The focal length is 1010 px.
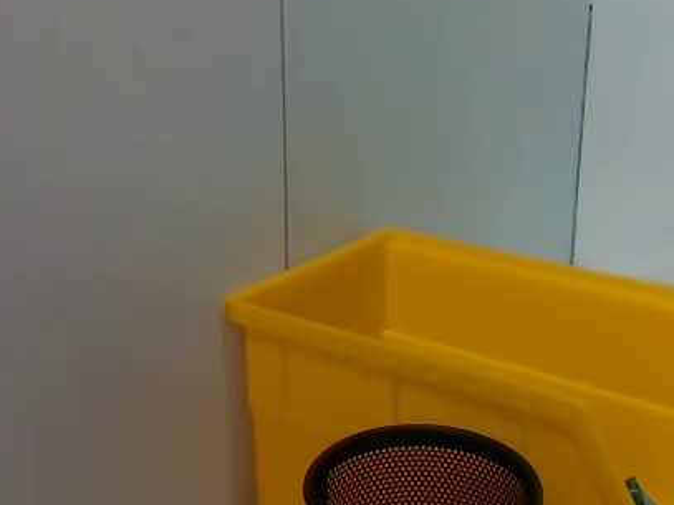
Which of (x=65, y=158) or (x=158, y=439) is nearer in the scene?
(x=65, y=158)

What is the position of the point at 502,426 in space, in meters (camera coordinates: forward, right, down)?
(0.398, 0.065, 0.068)

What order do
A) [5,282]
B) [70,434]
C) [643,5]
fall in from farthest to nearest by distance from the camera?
1. [643,5]
2. [70,434]
3. [5,282]

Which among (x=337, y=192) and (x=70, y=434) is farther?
(x=337, y=192)

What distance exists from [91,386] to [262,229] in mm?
116

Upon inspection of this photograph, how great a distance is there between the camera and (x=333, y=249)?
542 mm

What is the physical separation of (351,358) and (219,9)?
16.0 cm

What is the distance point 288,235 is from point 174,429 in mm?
110

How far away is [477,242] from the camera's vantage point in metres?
0.70

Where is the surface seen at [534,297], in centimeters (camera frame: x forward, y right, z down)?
(52.2, 10.2, 2.3)

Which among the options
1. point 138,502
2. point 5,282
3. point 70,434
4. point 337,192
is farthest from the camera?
point 337,192

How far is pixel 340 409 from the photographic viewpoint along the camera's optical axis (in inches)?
17.76

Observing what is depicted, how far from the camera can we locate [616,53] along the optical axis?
789 mm

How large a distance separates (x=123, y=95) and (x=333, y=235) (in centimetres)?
17.5

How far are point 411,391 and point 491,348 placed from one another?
13.4 cm

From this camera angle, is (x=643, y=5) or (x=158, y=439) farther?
(x=643, y=5)

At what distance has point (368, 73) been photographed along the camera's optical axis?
1.760ft

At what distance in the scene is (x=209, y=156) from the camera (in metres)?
0.44

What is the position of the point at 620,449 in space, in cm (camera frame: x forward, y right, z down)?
(50.8, 14.2, 9.9)

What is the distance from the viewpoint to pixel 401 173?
1.931ft

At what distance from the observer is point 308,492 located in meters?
0.35

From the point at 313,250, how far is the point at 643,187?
15.39 inches

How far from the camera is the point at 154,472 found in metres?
0.46
